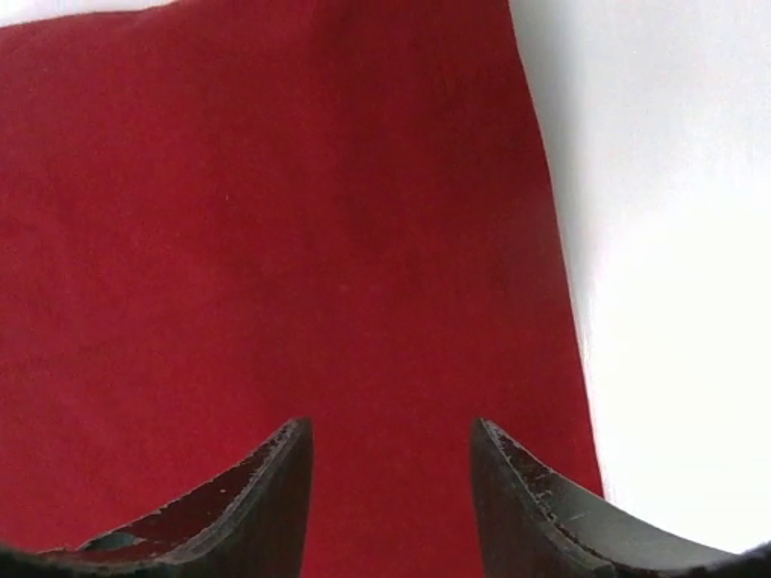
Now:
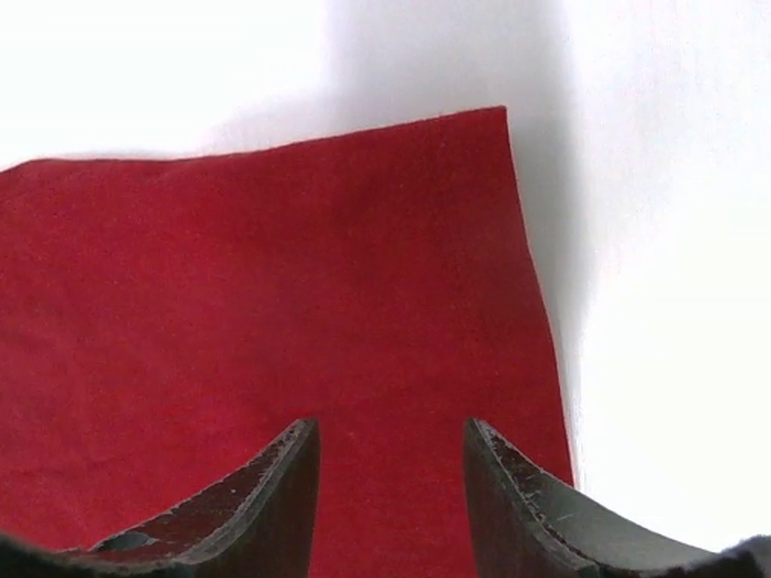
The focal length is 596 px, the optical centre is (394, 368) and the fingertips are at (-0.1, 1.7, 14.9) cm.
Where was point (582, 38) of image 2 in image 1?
out of view
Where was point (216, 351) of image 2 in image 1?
[200, 214]
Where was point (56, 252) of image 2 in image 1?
[32, 125]
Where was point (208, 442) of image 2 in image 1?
[199, 312]
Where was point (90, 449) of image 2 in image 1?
[80, 334]
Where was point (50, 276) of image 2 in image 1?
[28, 153]
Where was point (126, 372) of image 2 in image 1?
[111, 248]
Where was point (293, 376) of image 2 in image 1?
[280, 232]
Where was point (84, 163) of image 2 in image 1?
[51, 21]
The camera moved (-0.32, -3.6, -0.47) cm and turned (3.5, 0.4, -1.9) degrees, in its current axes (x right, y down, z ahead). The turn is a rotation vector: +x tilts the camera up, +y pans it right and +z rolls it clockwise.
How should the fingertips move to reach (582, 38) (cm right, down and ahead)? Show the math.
Same point in image 1: out of view, so can't triangulate
Depth: about 15.7 cm
Right of the camera = (x - centre x) * depth / focal length = (582 - 394) * 15.7 / 596 = 5.0 cm
Down from the camera = (y - centre y) * depth / focal length = (38 - 368) * 15.7 / 596 = -8.7 cm
Offset = (right, down, depth) - fingertips = (5.0, -8.7, 15.7) - (-0.1, 1.7, 14.9) = (5.1, -10.4, 0.8) cm
Between the fingers? no
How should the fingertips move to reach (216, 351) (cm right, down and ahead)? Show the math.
Same point in image 1: (200, 214)
Lens distortion: small
Corrected for the turn = (200, 214) rotated by (-3.5, -0.4, 1.9) degrees = (203, 246)
Shift in y = 246 - 351 = -105 px
Pixels from centre = 246 - 368 = -122 px
Depth = (focal length * move down - pixels from centre * move ahead) / shift = (596 * (-3.6) - (-122) * (-0.47)) / (-105) = (-2145.6 - 57.34) / (-105) = -2202.94 / (-105) = 21.0 cm
Right of the camera = (x - centre x) * depth / focal length = (216 - 394) * 21.0 / 596 = -6.3 cm
Down from the camera = (y - centre y) * depth / focal length = (351 - 368) * 21.0 / 596 = -0.6 cm
Offset = (right, down, depth) - fingertips = (-6.3, -0.6, 21.0) - (-0.1, 1.7, 14.9) = (-6.2, -2.3, 6.1) cm
Between the fingers? no
